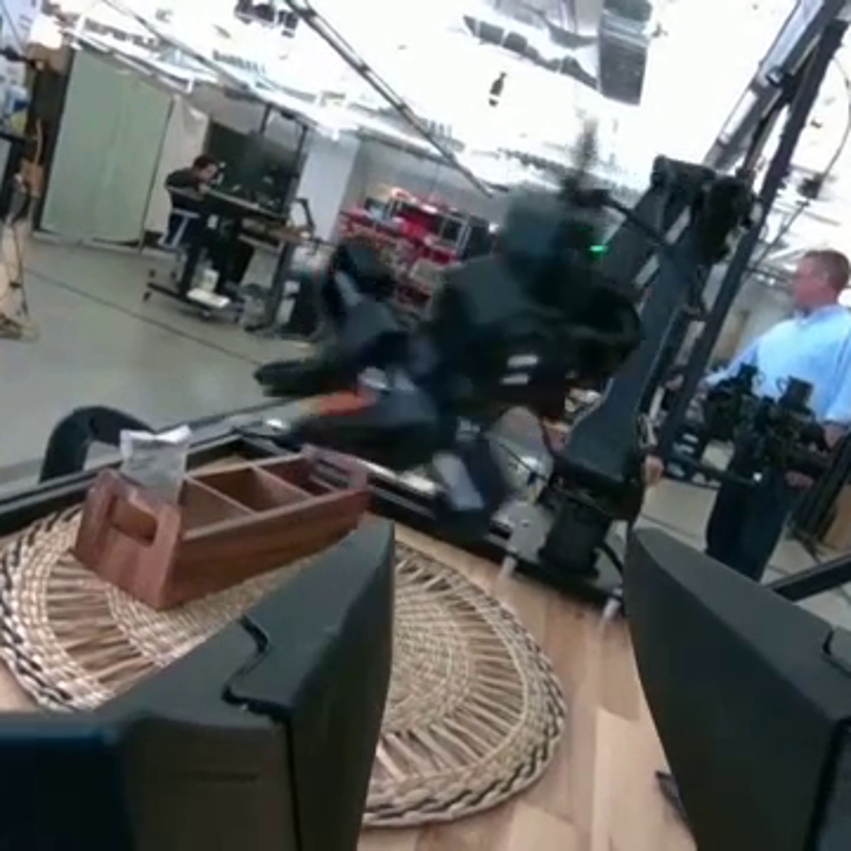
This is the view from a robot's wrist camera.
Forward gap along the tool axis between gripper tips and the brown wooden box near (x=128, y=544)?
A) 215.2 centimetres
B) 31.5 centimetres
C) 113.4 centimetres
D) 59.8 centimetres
B
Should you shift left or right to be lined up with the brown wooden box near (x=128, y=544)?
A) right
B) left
B
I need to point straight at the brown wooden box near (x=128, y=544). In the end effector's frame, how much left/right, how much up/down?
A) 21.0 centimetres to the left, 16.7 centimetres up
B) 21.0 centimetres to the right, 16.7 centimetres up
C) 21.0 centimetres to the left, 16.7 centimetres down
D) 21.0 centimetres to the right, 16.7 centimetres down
C
